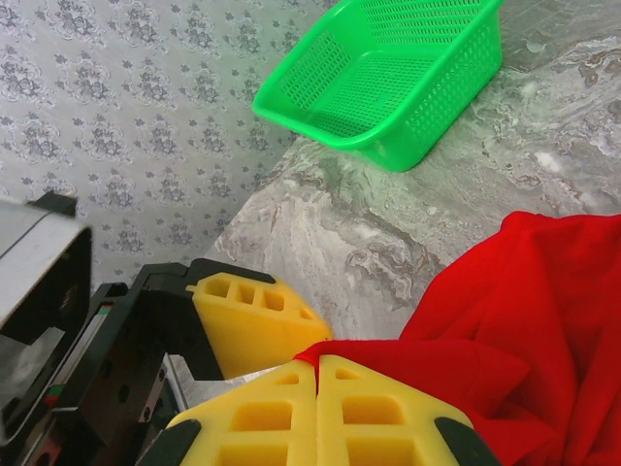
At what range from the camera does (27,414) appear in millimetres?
118

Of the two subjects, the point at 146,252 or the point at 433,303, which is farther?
the point at 146,252

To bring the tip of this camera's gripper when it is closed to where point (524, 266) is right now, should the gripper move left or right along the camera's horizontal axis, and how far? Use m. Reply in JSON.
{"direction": "right", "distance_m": 0.137}

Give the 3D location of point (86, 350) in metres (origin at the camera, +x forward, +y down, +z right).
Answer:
(0.133, 0.042, -0.080)

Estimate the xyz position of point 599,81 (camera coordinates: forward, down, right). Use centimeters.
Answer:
(35.9, -14.6, 27.5)

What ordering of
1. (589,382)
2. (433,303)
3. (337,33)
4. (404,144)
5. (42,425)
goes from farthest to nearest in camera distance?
(337,33), (404,144), (433,303), (589,382), (42,425)

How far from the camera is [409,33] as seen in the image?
1.886 ft

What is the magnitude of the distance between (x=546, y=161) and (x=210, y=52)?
1.762 ft

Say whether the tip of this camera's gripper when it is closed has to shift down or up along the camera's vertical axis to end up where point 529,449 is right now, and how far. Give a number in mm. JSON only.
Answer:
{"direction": "down", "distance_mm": 74}

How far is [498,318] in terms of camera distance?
247mm

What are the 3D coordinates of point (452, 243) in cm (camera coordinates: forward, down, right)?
(36.6, 0.9, 13.6)

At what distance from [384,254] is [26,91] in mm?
543

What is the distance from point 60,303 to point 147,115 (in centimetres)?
58.9

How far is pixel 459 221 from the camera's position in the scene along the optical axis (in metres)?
0.374

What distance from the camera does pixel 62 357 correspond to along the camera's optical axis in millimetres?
132

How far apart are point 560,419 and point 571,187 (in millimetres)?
200

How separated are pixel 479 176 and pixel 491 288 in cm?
16.4

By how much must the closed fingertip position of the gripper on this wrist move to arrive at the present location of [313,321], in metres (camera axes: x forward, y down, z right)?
(0.070, 0.003, 0.000)

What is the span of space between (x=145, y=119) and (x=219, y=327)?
0.556 m

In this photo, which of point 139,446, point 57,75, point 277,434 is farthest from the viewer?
point 57,75

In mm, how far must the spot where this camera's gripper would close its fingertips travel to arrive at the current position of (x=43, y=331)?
74

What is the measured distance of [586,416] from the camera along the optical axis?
205 mm

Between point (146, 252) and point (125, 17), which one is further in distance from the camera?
point (146, 252)

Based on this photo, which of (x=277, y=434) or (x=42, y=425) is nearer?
(x=277, y=434)

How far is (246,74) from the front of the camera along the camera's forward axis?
2.217 feet

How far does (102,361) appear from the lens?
0.420 ft

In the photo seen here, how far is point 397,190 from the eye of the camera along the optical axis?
0.452m
